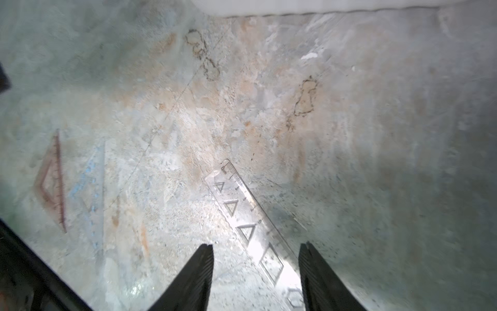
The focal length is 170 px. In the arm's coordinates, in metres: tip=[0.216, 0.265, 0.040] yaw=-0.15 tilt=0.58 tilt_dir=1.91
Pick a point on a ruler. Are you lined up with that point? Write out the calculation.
Ruler: pixel (266, 246)
Where the gripper would land: (269, 226)
Error right in the picture ≈ -0.002 m
Error up in the picture ≈ -0.014 m
Picture right, in the arm's axes = (cos(yaw), sin(yaw)) = (cos(-0.15), sin(-0.15)) = (0.989, -0.149)
Picture up, in the arm's axes = (-sin(yaw), cos(yaw)) = (0.149, 0.989)
Move = error right × picture right + error up × picture up = -0.002 × (0.989, -0.149) + (-0.014) × (0.149, 0.989) = (-0.004, -0.014) m
New position = tip + move = (0.216, 0.265) + (-0.004, -0.014) = (0.212, 0.251) m
Length of the move = √((-0.004)² + (-0.014)²) = 0.015 m
Lined up (within 0.02 m)? 0.015 < 0.02, so yes
